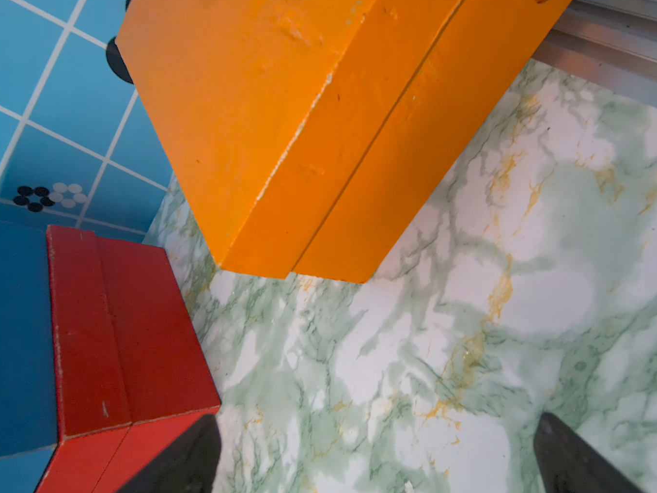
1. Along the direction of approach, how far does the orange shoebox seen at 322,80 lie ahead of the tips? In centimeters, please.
Around 8.7 centimeters to go.
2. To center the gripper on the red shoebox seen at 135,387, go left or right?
Looks like left.
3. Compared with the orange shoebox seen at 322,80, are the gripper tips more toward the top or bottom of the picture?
The gripper tips are closer to the bottom edge than the orange shoebox seen at 322,80.
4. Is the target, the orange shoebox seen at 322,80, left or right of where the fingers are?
Left, I think.
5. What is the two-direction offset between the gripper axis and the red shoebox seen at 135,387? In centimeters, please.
Move the gripper 20.0 centimeters to the left and 13.5 centimeters down.
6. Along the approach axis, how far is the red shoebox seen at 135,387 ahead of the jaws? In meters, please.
About 0.133 meters.
